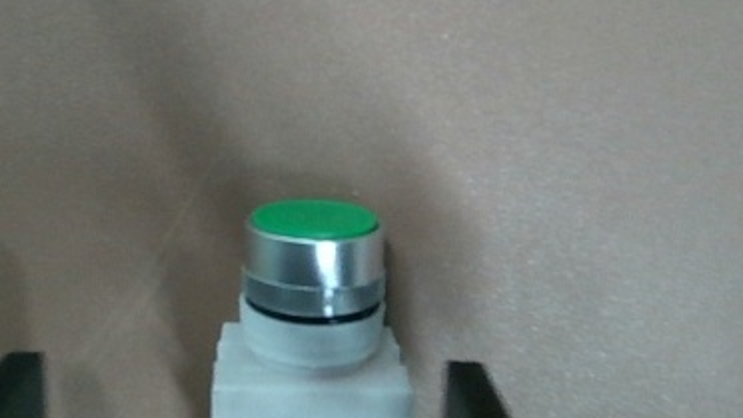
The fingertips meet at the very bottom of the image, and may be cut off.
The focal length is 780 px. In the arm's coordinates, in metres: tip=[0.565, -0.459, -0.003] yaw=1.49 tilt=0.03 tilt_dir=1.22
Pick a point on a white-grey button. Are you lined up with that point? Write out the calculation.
White-grey button: pixel (312, 361)
Where the gripper would land: (245, 413)
Offset right in the picture ~ 0.013 m
Offset up in the picture ~ 0.024 m
Picture right, in the arm's axes = (cos(yaw), sin(yaw)) = (cos(1.49), sin(1.49)) = (0.081, 0.997)
Picture up, in the arm's axes = (-sin(yaw), cos(yaw)) = (-0.997, 0.081)
Move = offset right * picture right + offset up * picture up = 0.013 * (0.081, 0.997) + 0.024 * (-0.997, 0.081) = (-0.023, 0.015) m
Goal = tip + move = (0.565, -0.459) + (-0.023, 0.015) = (0.542, -0.444) m
Length of the move = sqrt((-0.023)**2 + 0.015**2) = 0.027 m
Lined up (within 0.02 m)? 0.027 >= 0.02, so no
